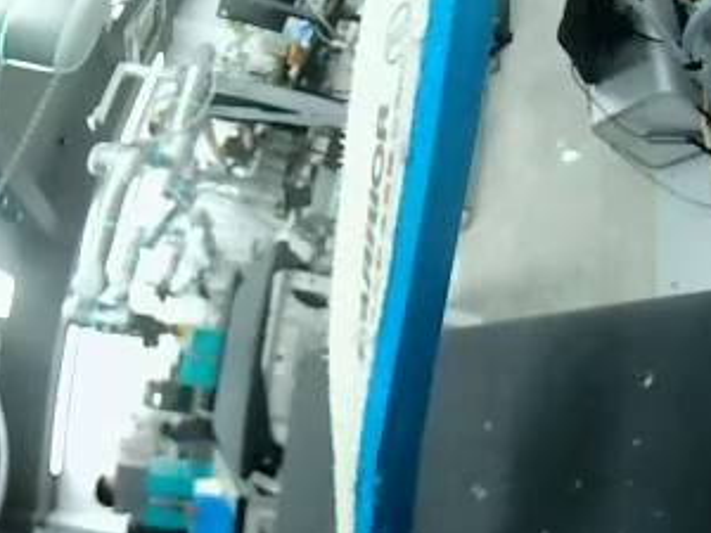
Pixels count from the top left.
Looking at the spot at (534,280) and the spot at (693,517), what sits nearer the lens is the spot at (693,517).
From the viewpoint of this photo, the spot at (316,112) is 2.17 metres away.
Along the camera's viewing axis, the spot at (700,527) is 0.14 metres out.
